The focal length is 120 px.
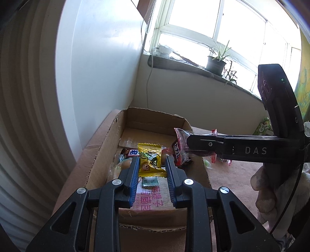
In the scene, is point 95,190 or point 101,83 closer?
point 95,190

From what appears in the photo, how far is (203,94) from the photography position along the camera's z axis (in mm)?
734

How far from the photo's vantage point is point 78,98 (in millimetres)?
184

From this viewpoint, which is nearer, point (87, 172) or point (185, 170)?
point (87, 172)

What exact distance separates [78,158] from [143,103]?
648mm

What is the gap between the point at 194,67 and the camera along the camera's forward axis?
0.652 metres

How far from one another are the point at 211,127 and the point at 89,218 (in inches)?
37.82

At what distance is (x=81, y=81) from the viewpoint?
0.581ft

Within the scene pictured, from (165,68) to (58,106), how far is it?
2.226 ft

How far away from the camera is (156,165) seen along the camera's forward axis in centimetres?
11.9

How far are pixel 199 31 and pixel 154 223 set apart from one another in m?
1.718

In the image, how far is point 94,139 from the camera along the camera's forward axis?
268 millimetres

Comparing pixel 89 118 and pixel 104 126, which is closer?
pixel 89 118

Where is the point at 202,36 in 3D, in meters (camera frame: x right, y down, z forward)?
(0.611, -1.140, 1.043)

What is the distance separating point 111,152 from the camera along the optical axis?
0.216m

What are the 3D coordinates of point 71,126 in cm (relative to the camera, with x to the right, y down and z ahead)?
(-14.0, -0.4, 17.0)

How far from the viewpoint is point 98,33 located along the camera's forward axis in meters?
0.162
